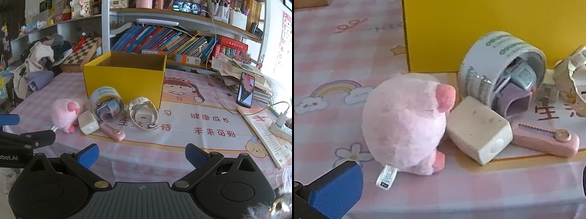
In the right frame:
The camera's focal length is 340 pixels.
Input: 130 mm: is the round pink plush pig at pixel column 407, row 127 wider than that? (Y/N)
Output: N.
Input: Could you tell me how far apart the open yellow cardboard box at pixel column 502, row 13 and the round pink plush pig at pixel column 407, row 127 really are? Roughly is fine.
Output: 177 mm.
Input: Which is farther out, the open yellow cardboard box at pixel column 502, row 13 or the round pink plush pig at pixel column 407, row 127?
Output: The open yellow cardboard box.
